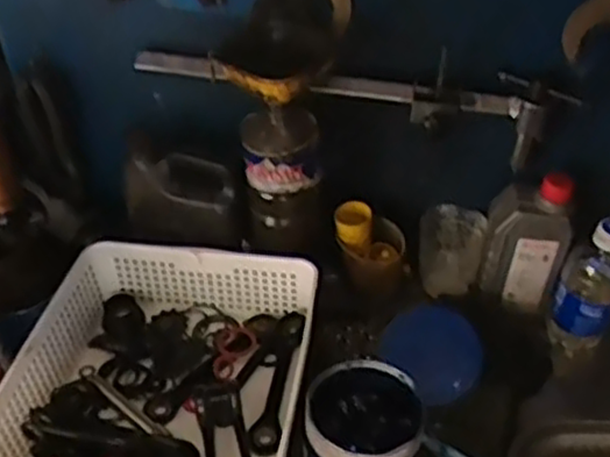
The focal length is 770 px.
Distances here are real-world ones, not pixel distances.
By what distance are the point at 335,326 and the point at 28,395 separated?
1.018 ft

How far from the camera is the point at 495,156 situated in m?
0.77

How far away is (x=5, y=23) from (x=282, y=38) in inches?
11.12

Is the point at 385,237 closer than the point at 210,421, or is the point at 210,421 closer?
the point at 210,421

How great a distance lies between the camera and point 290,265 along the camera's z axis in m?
0.77

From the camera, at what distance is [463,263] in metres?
0.80

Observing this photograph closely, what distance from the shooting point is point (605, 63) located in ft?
2.24

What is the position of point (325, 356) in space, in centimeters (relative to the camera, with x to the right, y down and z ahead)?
(2.1, 13.5, 81.1)

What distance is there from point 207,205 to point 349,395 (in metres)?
0.23

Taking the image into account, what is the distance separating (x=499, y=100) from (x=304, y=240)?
23.7cm

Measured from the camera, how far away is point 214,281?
799 millimetres

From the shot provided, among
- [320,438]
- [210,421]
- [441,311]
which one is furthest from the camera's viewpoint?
[441,311]

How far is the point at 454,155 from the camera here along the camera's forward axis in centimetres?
78.7

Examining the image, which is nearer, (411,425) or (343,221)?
(411,425)

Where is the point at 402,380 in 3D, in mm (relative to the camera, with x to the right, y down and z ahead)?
(85, 134, 676)

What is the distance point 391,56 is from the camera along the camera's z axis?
0.78 meters

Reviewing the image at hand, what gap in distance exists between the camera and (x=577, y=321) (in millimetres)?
775

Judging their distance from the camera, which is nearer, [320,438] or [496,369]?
[320,438]

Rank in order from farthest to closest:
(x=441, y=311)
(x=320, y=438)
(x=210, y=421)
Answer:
(x=441, y=311)
(x=210, y=421)
(x=320, y=438)

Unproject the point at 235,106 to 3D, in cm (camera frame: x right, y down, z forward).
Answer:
(-6.8, -11.9, 75.5)

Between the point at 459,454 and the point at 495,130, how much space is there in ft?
1.01

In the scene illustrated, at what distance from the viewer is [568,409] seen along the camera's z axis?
75.4 cm
